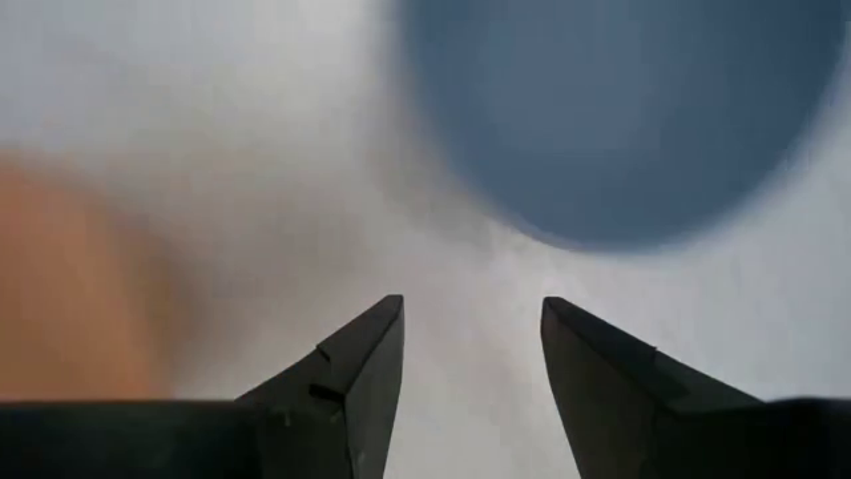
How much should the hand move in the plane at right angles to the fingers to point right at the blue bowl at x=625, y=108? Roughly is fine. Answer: Right: 7 centimetres, then up: 5 centimetres.
